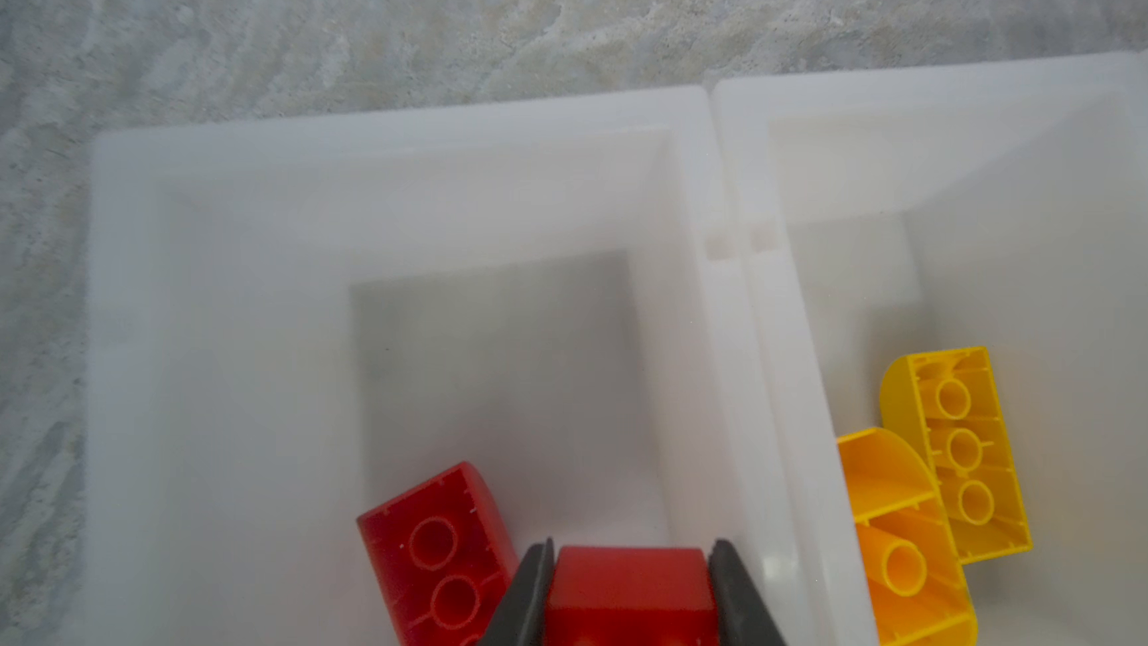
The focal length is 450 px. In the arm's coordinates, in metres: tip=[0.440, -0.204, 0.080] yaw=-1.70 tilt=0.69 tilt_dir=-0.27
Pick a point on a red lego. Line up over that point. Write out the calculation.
Red lego: pixel (630, 601)
Where the gripper would land: (623, 570)
Error right in the image ≈ -0.001 m
Error up in the image ≈ 0.000 m
Image right, in the arm's axes = (cos(yaw), sin(yaw)) = (cos(-1.70), sin(-1.70)) = (-0.129, -0.992)
Image up, in the arm's axes = (-sin(yaw), cos(yaw)) = (0.992, -0.129)
Move = error right * image right + error up * image up = -0.001 * (-0.129, -0.992) + 0.000 * (0.992, -0.129) = (0.000, 0.001) m
Target = tip + move = (0.440, -0.204) + (0.000, 0.001) = (0.440, -0.203) m
Length of the move = sqrt(0.000^2 + 0.001^2) = 0.001 m
Already lined up (within 0.02 m)? 0.001 < 0.02, so yes
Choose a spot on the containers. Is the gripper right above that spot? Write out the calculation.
Containers: pixel (387, 166)
Where the gripper would land: (623, 570)
Error right in the image ≈ -0.050 m
Error up in the image ≈ 0.077 m
Image right, in the arm's axes = (cos(yaw), sin(yaw)) = (cos(-1.70), sin(-1.70)) = (-0.129, -0.992)
Image up, in the arm's axes = (-sin(yaw), cos(yaw)) = (0.992, -0.129)
Move = error right * image right + error up * image up = -0.050 * (-0.129, -0.992) + 0.077 * (0.992, -0.129) = (0.083, 0.040) m
Target = tip + move = (0.440, -0.204) + (0.083, 0.040) = (0.523, -0.164) m
Length of the move = sqrt(0.083^2 + 0.040^2) = 0.092 m
Lined up (within 0.02 m)? 0.092 >= 0.02, so no
